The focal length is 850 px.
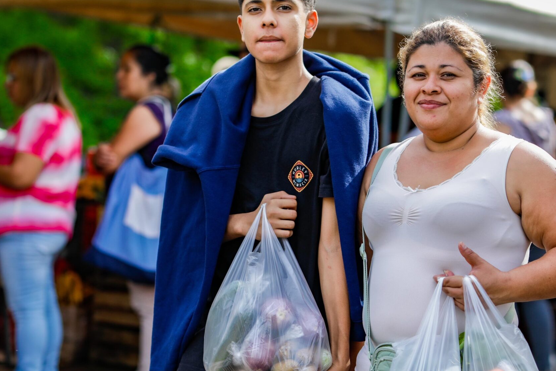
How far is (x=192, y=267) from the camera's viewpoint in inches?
95.2

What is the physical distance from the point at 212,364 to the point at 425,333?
0.60 metres

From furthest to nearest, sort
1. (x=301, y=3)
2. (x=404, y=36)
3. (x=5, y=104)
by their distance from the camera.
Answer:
(x=5, y=104), (x=404, y=36), (x=301, y=3)

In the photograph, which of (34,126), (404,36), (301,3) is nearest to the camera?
(301,3)

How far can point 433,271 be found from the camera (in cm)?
205

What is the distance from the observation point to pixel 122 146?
497cm

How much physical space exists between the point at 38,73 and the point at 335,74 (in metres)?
2.85

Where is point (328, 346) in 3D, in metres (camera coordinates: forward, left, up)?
(2.25, -0.13, -0.43)

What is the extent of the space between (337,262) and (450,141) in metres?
0.47

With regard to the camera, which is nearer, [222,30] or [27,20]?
[222,30]

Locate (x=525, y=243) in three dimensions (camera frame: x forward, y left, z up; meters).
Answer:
(2.05, -0.60, -0.14)

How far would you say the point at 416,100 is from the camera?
83.0 inches

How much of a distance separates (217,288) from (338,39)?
278 inches

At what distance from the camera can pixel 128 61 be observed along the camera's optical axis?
203 inches

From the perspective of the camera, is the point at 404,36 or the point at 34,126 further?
the point at 404,36

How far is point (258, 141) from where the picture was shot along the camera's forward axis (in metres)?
2.44

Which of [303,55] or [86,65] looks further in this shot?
[86,65]

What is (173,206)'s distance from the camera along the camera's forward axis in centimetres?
248

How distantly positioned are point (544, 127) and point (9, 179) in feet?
11.3

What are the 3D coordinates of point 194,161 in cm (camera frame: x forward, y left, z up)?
(236, 23, 7)

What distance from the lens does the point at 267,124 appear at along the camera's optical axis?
244 centimetres

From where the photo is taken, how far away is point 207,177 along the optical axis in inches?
93.0

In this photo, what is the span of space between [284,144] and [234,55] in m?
3.59
